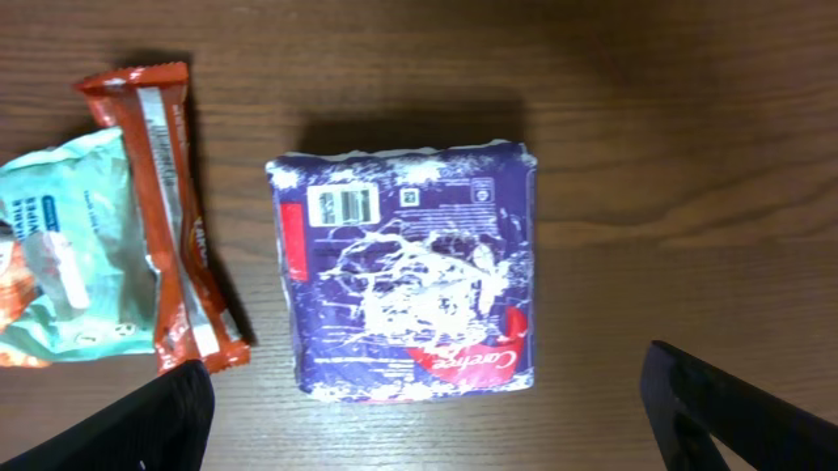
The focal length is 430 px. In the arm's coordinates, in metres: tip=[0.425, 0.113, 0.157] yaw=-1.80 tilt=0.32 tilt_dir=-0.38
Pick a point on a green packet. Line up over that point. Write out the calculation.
Green packet: at (68, 202)
Going straight down, the gripper lands at: (405, 287)
Gap right in the image ~ -0.163 m
Gap up in the image ~ 0.037 m
Image right, in the arm's axes = (cos(yaw), sin(yaw)) = (cos(-1.80), sin(-1.80)) = (-0.227, -0.974)
Image up, in the arm's axes = (-sin(yaw), cos(yaw)) = (0.974, -0.227)
Move = gap right * image right + gap up * image up = -0.163 * (-0.227, -0.974) + 0.037 * (0.974, -0.227) = (0.073, 0.150) m
New position = tip + move = (0.425, 0.113) + (0.073, 0.150) = (0.498, 0.263) m
Distance to move = sqrt(0.073**2 + 0.150**2) = 0.167 m
Lined up before the move (within 0.02 m)? 0.167 >= 0.02, so no
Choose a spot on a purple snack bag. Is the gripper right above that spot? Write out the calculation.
Purple snack bag: at (406, 228)
Going straight down, the gripper lands at: (405, 287)
Gap right in the image ~ 0.001 m
Gap up in the image ~ 0.026 m
Image right, in the arm's axes = (cos(yaw), sin(yaw)) = (cos(-1.80), sin(-1.80)) = (-0.227, -0.974)
Image up, in the arm's axes = (-sin(yaw), cos(yaw)) = (0.974, -0.227)
Move = gap right * image right + gap up * image up = 0.001 * (-0.227, -0.974) + 0.026 * (0.974, -0.227) = (0.025, -0.007) m
New position = tip + move = (0.425, 0.113) + (0.025, -0.007) = (0.450, 0.106) m
Distance to move = sqrt(0.025**2 + (-0.007)**2) = 0.026 m
Lined up (within 0.02 m)? 0.026 >= 0.02, so no
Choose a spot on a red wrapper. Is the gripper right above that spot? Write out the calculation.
Red wrapper: at (135, 96)
Going straight down, the gripper lands at: (405, 287)
Gap right in the image ~ -0.136 m
Gap up in the image ~ 0.090 m
Image right, in the arm's axes = (cos(yaw), sin(yaw)) = (cos(-1.80), sin(-1.80)) = (-0.227, -0.974)
Image up, in the arm's axes = (-sin(yaw), cos(yaw)) = (0.974, -0.227)
Move = gap right * image right + gap up * image up = -0.136 * (-0.227, -0.974) + 0.090 * (0.974, -0.227) = (0.119, 0.112) m
New position = tip + move = (0.425, 0.113) + (0.119, 0.112) = (0.544, 0.225) m
Distance to move = sqrt(0.119**2 + 0.112**2) = 0.163 m
Lined up (within 0.02 m)? 0.163 >= 0.02, so no
